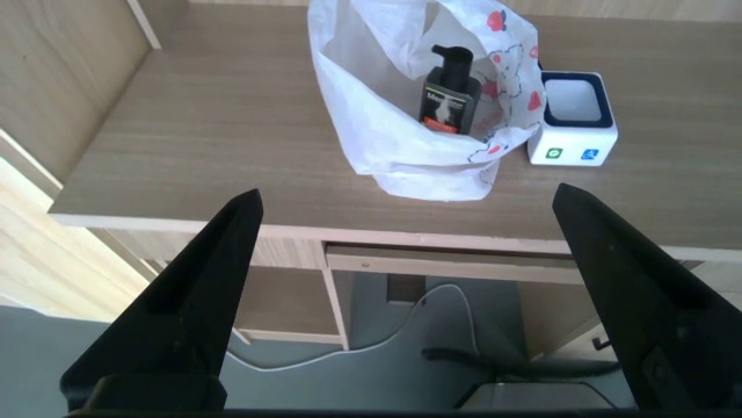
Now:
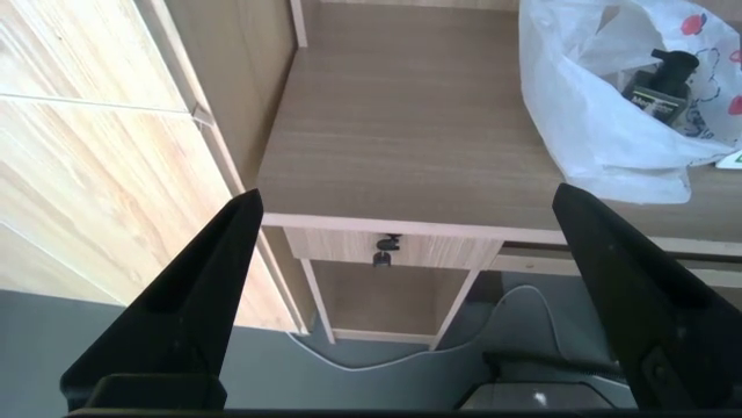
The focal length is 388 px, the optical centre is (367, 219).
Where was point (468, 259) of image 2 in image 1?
[301, 259]
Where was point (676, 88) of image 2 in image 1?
[462, 84]
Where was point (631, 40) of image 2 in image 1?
[454, 36]
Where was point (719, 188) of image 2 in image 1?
[527, 184]
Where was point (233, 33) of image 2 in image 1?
[20, 35]
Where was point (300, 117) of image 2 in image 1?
[130, 119]
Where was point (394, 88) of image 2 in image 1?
[235, 89]
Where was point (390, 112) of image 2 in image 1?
[221, 112]
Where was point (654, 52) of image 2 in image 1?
[435, 48]
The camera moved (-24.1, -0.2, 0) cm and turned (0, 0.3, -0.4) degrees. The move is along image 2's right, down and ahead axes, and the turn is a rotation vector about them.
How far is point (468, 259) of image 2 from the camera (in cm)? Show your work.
Same point in image 1: (301, 259)
Lens distortion: small
With the camera's turn undone = (301, 259) rotated by (0, -0.3, 0.4) degrees = (299, 259)
Shift in x = 299 - 468 = -169 px
Pixels from centre = 299 - 367 = -68 px
Depth = (focal length * move right - pixels from centre * move ahead) / shift = (388 * (-24.1) - (-68) * 0) / (-169) = (-9350.8 - 0) / (-169) = -9350.8 / (-169) = 55.3 cm
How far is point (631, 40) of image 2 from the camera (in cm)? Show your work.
Same point in image 1: (454, 36)
Lens distortion: small
With the camera's turn undone = (454, 36) rotated by (0, -0.3, 0.4) degrees = (453, 37)
Shift in x = 453 - 631 = -178 px
Pixels from centre = 453 - 367 = 86 px
Depth = (focal length * move right - pixels from centre * move ahead) / shift = (388 * (-24.1) - 86 * 0) / (-178) = (-9350.8 - 0) / (-178) = -9350.8 / (-178) = 52.5 cm
